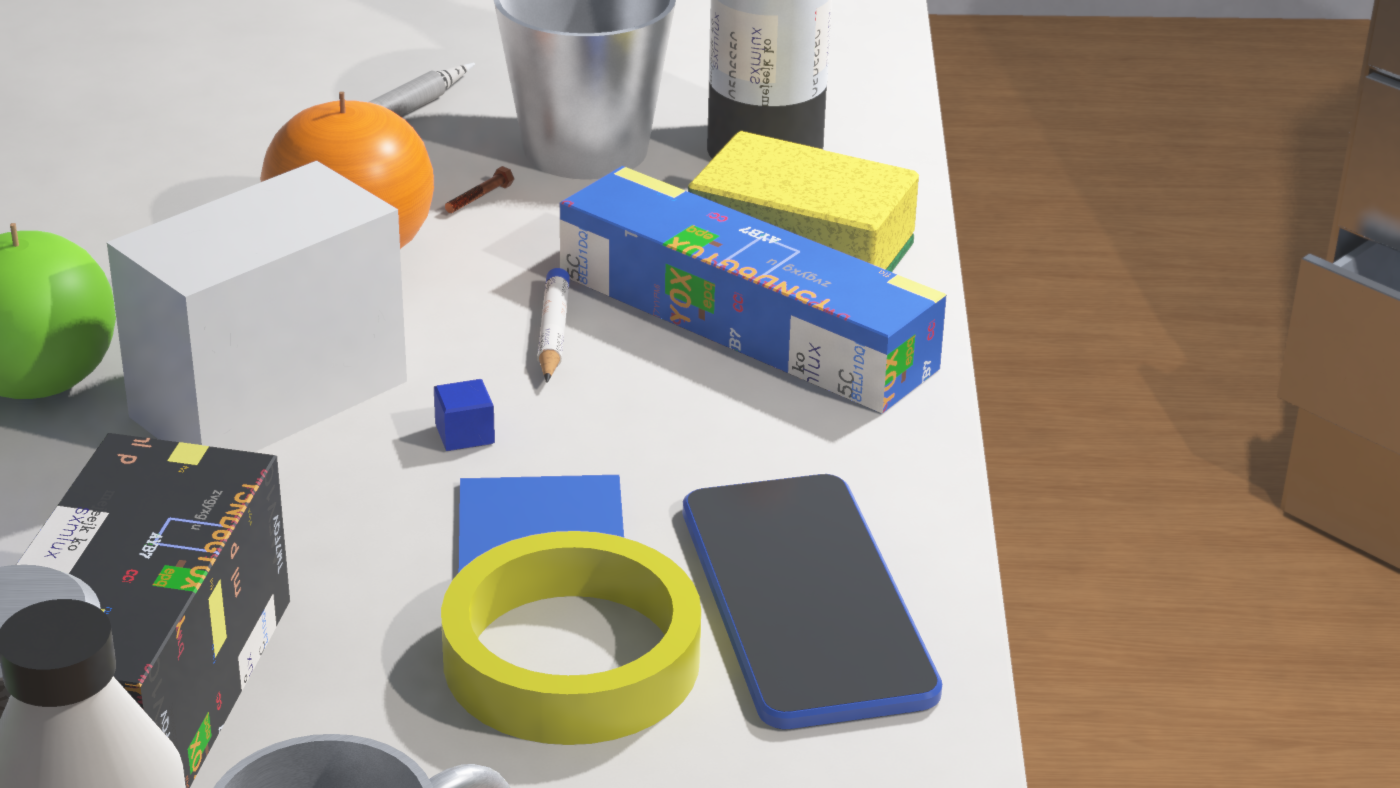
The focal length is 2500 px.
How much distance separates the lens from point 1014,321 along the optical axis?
8.585ft

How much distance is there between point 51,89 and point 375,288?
355 millimetres

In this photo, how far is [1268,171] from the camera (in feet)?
9.525

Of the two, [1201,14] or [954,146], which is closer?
[954,146]

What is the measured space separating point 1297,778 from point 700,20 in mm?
952

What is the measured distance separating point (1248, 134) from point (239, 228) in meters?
2.135

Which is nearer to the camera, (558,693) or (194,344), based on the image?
(558,693)

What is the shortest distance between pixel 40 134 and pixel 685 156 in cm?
33.1

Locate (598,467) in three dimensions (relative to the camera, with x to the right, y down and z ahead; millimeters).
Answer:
(-43, 31, 1046)

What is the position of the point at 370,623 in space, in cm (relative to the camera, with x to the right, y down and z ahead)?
(-12.6, 8.8, 95.7)

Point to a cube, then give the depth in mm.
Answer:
(464,414), 1045 mm

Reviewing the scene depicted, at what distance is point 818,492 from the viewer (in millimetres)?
1021

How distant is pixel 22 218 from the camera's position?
3.969 ft

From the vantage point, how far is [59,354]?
3.437 ft

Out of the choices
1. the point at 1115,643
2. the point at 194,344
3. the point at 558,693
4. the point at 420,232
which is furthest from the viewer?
the point at 1115,643

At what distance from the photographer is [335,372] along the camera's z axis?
1064 millimetres

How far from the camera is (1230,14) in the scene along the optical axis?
3.249 m

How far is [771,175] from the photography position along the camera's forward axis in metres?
1.178
